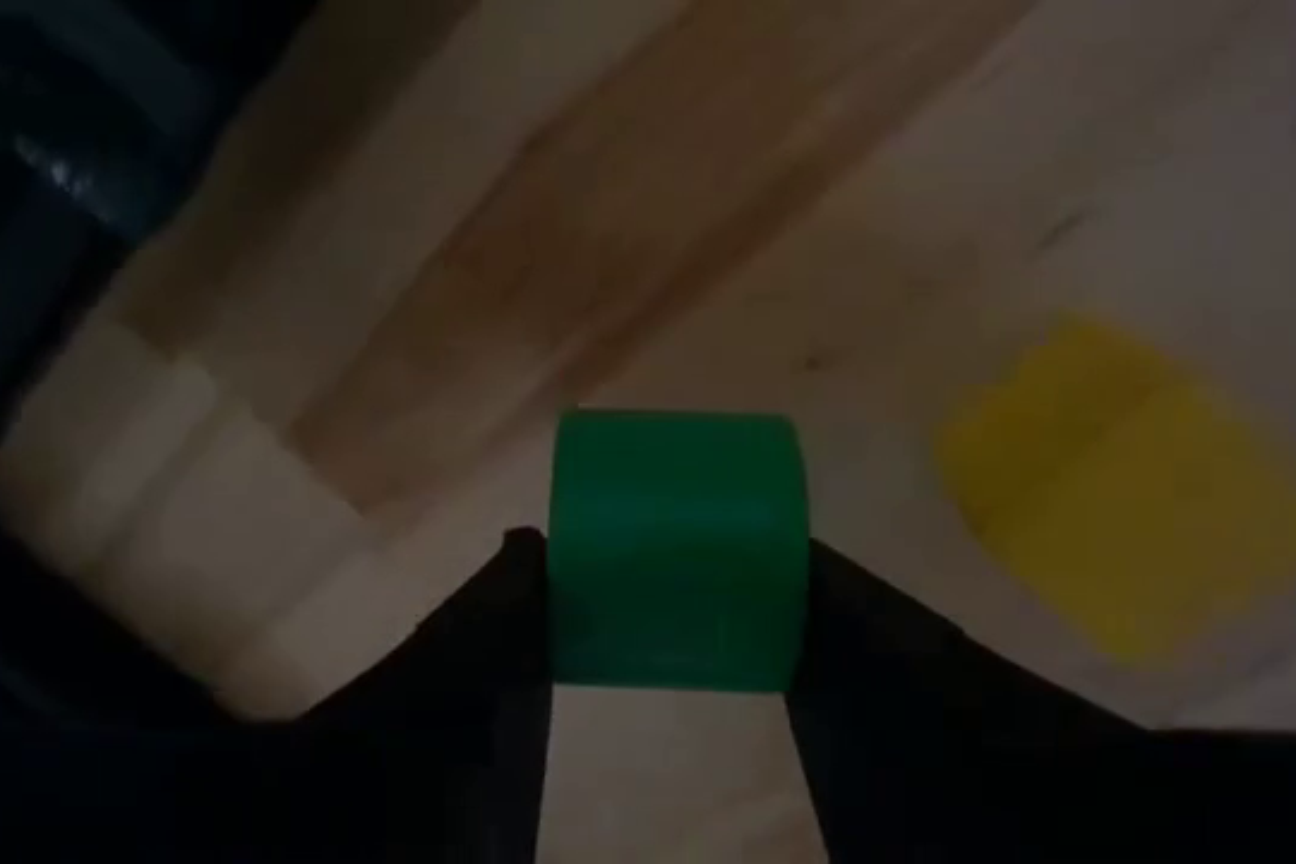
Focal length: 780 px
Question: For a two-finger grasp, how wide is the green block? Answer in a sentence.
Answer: The breadth of the green block is about 2.9 centimeters.

